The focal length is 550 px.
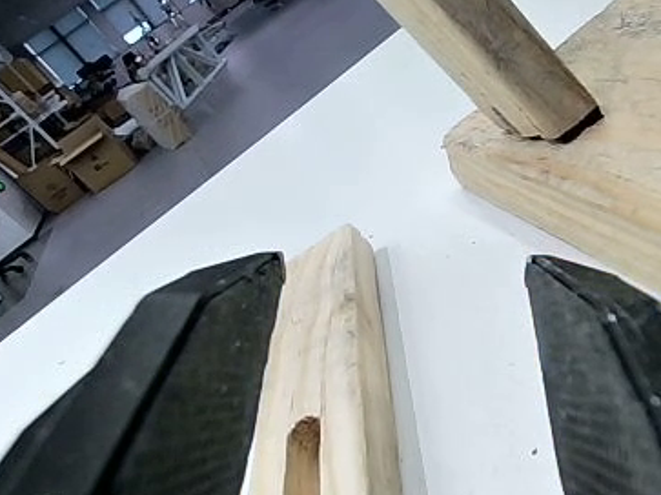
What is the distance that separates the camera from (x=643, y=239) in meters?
0.124

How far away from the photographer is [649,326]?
0.063m

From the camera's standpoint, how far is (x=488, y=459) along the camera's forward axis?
131mm

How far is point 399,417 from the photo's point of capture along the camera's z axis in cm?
15.9

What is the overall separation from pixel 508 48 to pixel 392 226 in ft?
0.346

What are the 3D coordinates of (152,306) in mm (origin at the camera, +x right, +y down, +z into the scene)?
(-23, 8, 77)

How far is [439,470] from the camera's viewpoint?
138 mm

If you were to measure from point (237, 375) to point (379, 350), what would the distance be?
0.315 ft

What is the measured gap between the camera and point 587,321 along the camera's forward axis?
6.9cm

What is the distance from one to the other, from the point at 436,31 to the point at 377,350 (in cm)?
9.9

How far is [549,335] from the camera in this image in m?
0.085

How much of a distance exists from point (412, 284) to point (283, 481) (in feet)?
0.289

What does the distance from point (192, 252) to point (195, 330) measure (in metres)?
0.307

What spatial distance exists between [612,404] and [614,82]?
0.482 feet

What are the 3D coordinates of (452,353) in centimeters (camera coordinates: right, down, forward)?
(3.7, 3.3, 16.5)

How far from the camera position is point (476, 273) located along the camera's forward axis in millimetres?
185

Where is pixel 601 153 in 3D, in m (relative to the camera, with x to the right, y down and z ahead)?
(0.077, -0.027, 0.148)

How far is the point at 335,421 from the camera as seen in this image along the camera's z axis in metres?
0.143
